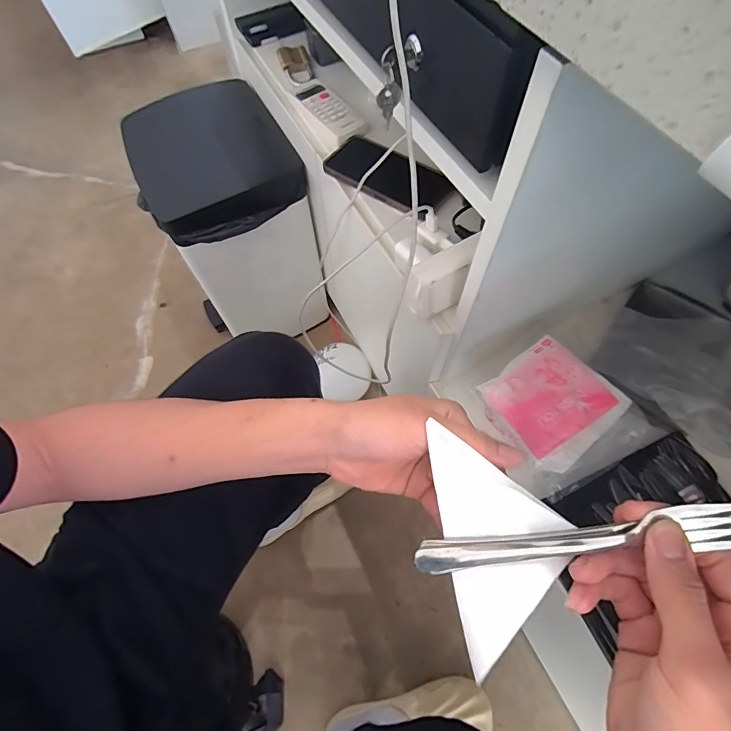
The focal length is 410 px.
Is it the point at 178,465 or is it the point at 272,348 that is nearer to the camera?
the point at 178,465

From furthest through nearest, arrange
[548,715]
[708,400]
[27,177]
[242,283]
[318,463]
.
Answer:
[27,177] → [242,283] → [548,715] → [708,400] → [318,463]

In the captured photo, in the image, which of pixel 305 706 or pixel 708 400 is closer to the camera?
pixel 708 400

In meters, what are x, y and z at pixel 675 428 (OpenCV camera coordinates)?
(0.378, 0.077, 0.503)

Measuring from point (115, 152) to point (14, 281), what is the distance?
20.42 inches

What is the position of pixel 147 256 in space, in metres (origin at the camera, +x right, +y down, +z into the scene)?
(-0.579, -0.290, 1.096)

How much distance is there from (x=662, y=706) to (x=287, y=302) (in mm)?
1006

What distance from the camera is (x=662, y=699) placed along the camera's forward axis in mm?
180

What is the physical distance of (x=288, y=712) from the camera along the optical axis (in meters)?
0.674

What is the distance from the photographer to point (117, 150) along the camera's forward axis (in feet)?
4.206

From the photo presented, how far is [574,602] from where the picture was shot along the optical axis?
219 mm

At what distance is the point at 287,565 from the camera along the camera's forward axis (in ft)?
2.559

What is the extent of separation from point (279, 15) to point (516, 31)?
658 mm

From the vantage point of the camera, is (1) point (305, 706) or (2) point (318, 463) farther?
(1) point (305, 706)

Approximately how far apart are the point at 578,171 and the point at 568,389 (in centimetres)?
24.1

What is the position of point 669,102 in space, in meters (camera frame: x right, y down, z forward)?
(0.104, -0.090, 0.141)

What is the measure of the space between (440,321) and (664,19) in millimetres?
320

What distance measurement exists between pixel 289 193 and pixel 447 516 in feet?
1.841

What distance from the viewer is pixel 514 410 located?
0.451 metres

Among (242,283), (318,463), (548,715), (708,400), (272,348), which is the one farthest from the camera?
(242,283)

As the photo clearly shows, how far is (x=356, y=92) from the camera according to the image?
607 millimetres

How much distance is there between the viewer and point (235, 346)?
42.2 cm

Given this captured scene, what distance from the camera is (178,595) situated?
39.7 cm
